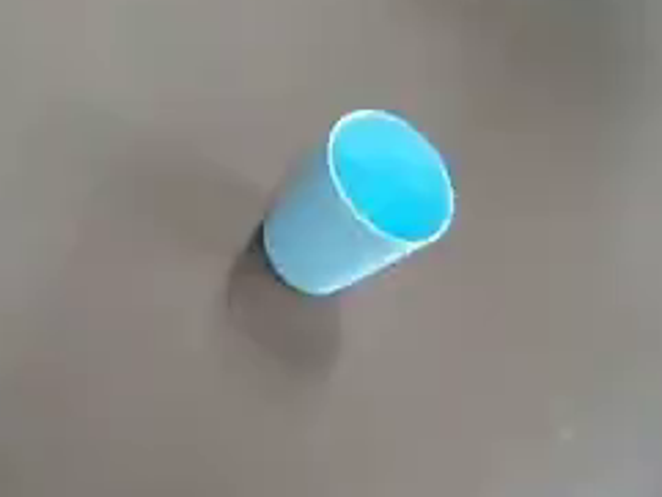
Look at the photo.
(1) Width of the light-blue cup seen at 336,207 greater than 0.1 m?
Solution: no
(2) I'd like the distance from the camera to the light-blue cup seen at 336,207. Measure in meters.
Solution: 0.513 m, roughly.
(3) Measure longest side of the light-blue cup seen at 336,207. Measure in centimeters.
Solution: It measures roughly 10.2 cm.
